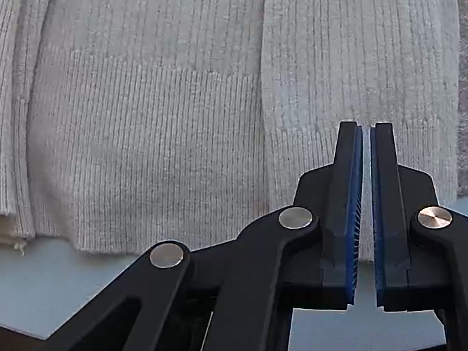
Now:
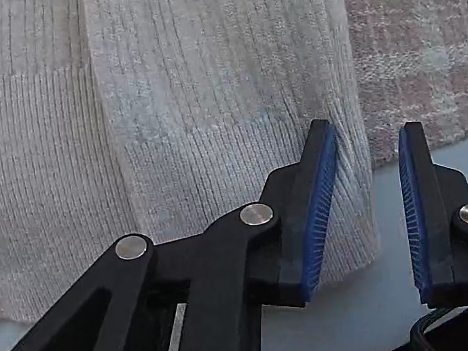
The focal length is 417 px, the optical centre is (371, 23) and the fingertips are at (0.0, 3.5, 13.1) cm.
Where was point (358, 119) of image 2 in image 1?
[452, 155]
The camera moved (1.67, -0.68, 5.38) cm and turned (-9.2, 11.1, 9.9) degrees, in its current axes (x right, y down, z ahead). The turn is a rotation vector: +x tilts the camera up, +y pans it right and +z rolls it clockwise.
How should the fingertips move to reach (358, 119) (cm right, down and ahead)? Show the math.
Match in image 1: (452, 155)
Lens distortion: too large to triangulate
Estimated depth ≈ 13.7 cm
Right of the camera = (x - centre x) × depth / focal length = (358 - 371) × 13.7 / 417 = -0.4 cm
Down from the camera = (y - centre y) × depth / focal length = (119 - 23) × 13.7 / 417 = 3.2 cm
From the fingertips = (right, down, depth) - fingertips = (-0.4, 3.2, 13.7) - (0.0, 3.5, 13.1) = (-0.4, -0.3, 0.6) cm
If I closed now, would that point be between the fingertips? maybe
